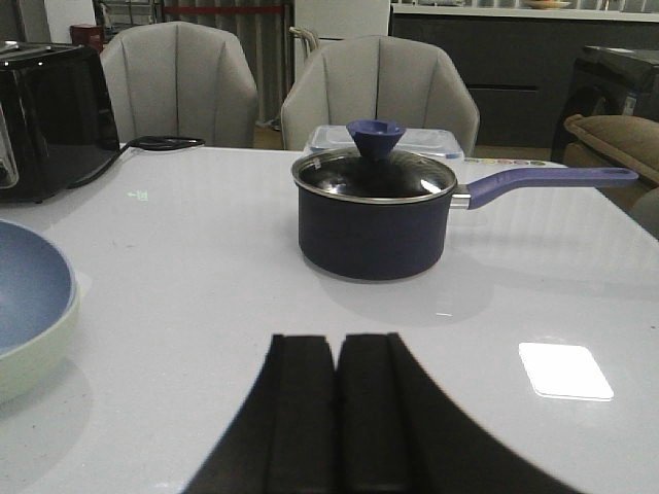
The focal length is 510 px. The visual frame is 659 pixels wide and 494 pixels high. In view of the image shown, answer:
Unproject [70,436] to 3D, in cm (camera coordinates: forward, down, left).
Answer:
(32.2, 12.7, 16.1)

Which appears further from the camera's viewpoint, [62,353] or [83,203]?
[83,203]

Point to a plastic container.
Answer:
[432,143]

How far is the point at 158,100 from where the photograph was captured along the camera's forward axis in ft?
4.972

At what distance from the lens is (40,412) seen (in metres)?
0.340

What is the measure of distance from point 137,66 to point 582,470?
4.904ft

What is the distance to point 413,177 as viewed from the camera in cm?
51.7

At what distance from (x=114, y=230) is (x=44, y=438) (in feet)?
1.035

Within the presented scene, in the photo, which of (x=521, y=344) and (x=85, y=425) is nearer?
(x=85, y=425)

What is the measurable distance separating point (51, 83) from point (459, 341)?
0.582 metres

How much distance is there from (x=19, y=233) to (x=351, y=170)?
0.990 feet

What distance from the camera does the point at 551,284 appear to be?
509mm

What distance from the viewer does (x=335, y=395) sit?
95 millimetres

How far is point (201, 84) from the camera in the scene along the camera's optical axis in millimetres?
1494

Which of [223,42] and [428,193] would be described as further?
[223,42]

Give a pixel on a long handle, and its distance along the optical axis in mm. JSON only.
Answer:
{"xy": [546, 180], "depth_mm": 507}

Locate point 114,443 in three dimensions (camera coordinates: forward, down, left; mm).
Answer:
(318, 129, 131)

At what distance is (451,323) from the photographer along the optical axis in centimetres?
44.2

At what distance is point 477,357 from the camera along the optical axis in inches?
15.84
